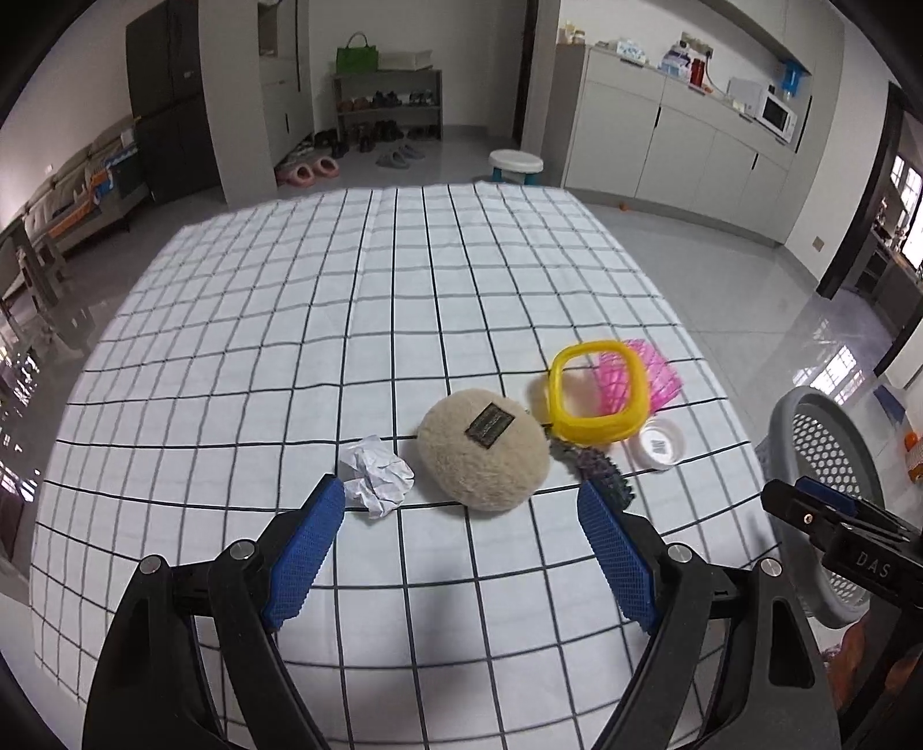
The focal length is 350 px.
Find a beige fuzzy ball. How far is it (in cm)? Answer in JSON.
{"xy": [498, 475], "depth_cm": 17.7}
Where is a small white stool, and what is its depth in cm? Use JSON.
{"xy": [520, 162], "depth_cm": 132.9}
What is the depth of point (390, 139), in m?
2.17
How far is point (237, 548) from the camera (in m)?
0.07
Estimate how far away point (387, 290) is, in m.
0.32
